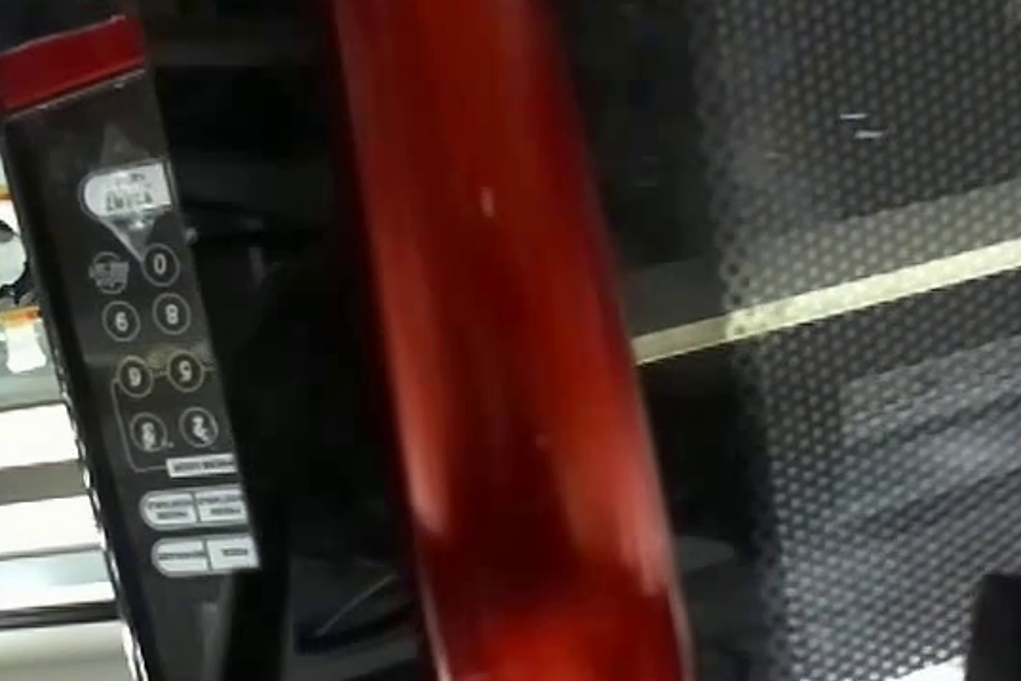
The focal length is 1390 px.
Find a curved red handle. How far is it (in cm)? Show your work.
Pixel: (506, 309)
Opposite edges: (384, 377), (628, 337)
Span in pixels = √((628 - 384)² + (377 - 337)²) = 247 px
Real span ≈ 2.6 cm
Depth = focal length · real span / span in pixels = 1390 · 2.6 / 247 = 14.6 cm
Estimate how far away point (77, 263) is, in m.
0.371
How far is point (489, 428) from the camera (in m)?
0.144
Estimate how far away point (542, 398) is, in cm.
14.3
